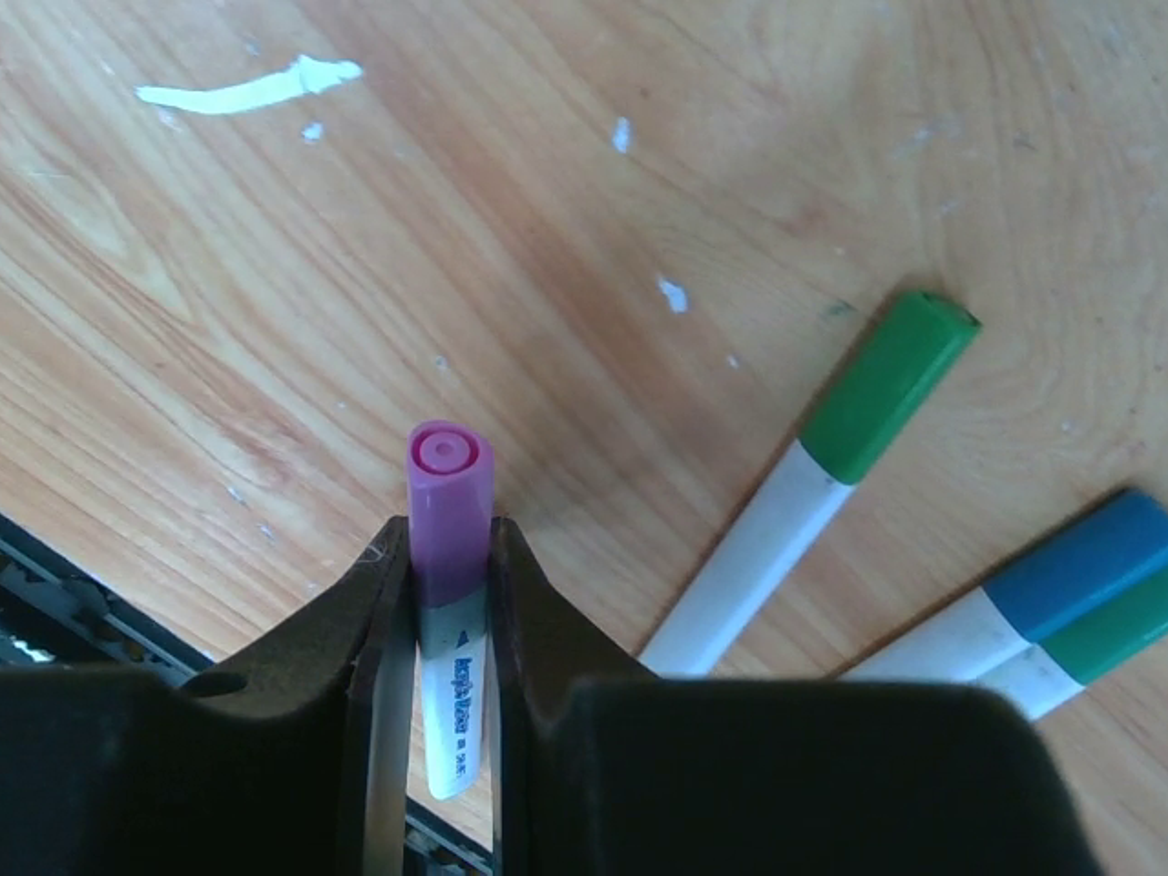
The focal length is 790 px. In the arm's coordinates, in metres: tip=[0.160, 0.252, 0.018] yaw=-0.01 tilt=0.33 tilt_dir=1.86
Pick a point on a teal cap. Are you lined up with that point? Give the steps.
Teal cap: pixel (928, 329)
Where the gripper would land: (456, 537)
Gap right in the picture ~ 0.072 m
Gap up in the picture ~ 0.048 m
Picture right, in the arm's axes = (cos(yaw), sin(yaw)) = (cos(-0.01), sin(-0.01)) = (1.000, -0.010)
Picture up, in the arm's axes = (-sin(yaw), cos(yaw)) = (0.010, 1.000)
Move = gap right * picture right + gap up * picture up = 0.072 * (1.000, -0.010) + 0.048 * (0.010, 1.000) = (0.072, 0.047) m
New position = tip + move = (0.160, 0.252) + (0.072, 0.047) = (0.232, 0.299) m
Length of the move = sqrt(0.072**2 + 0.047**2) = 0.086 m
Lined up (within 0.02 m)? 0.086 >= 0.02, so no
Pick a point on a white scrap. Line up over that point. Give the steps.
White scrap: pixel (309, 77)
Where the gripper would land: (456, 537)
Gap right in the picture ~ -0.020 m
Gap up in the picture ~ 0.079 m
Picture right, in the arm's axes = (cos(yaw), sin(yaw)) = (cos(-0.01), sin(-0.01)) = (1.000, -0.010)
Picture up, in the arm's axes = (-sin(yaw), cos(yaw)) = (0.010, 1.000)
Move = gap right * picture right + gap up * picture up = -0.020 * (1.000, -0.010) + 0.079 * (0.010, 1.000) = (-0.019, 0.079) m
New position = tip + move = (0.160, 0.252) + (-0.019, 0.079) = (0.141, 0.331) m
Length of the move = sqrt((-0.019)**2 + 0.079**2) = 0.081 m
Lined up before moving (within 0.02 m)? 0.081 >= 0.02, so no
